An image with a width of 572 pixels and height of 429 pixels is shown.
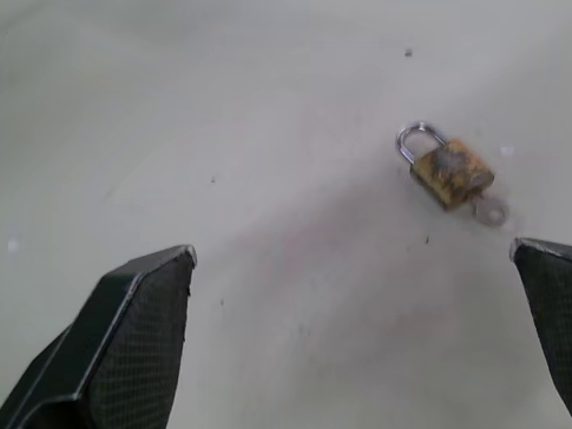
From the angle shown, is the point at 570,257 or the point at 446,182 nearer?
the point at 570,257

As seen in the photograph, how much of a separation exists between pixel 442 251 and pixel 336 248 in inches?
1.47

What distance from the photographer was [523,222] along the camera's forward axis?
0.162m

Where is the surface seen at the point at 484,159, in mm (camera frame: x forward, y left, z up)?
(182, -78, 21)

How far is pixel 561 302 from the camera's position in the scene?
0.263 feet

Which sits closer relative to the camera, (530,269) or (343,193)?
(530,269)

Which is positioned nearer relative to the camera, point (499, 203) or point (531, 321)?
point (531, 321)

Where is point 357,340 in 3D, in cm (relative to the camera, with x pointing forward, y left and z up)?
(14.6, -2.3, -4.0)

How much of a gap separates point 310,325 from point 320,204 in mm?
51

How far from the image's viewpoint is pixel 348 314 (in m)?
0.153

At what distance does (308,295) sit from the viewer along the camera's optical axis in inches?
6.26

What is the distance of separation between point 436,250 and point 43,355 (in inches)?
5.05

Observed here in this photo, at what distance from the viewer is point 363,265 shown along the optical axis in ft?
0.534

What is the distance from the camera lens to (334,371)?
0.140 metres

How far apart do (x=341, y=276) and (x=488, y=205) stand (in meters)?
0.061

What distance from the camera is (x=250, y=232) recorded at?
0.583ft

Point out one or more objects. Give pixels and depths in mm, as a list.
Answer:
- small silver key (491,210): 167 mm

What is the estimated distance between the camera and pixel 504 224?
0.533 feet
